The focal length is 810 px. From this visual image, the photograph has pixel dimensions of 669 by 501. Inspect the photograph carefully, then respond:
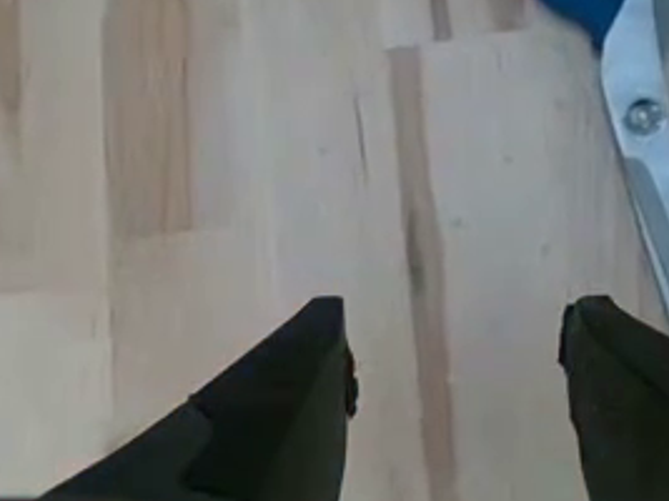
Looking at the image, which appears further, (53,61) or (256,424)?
(53,61)

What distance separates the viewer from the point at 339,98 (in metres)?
0.244

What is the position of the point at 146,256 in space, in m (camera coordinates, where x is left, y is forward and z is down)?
(0.056, 0.251, 0.001)

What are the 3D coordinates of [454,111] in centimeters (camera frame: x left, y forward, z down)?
(-3.6, 23.5, -4.1)

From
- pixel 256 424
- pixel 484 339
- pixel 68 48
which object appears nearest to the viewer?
pixel 256 424

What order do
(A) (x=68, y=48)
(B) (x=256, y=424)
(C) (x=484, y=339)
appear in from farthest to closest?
(A) (x=68, y=48), (C) (x=484, y=339), (B) (x=256, y=424)

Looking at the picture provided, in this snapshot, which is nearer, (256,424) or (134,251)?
(256,424)

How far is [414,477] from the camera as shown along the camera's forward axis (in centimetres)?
22.8

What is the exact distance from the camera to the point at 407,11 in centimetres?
24.2

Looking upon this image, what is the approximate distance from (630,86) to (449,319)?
0.084 metres

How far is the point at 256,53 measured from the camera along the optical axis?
251mm

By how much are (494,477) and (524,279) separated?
5.4cm

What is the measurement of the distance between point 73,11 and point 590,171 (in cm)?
17.2

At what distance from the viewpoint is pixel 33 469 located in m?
0.252

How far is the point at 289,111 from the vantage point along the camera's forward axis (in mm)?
246

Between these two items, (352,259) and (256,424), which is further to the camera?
(352,259)

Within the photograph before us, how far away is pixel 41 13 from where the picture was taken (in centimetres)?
26.8

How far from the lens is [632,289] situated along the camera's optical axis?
8.66 inches

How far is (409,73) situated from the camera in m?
0.240

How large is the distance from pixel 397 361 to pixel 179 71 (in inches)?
4.43

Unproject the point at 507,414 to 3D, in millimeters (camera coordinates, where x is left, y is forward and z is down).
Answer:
(-48, 224, 45)

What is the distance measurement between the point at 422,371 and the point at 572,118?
0.275ft

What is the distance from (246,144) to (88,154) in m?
0.052
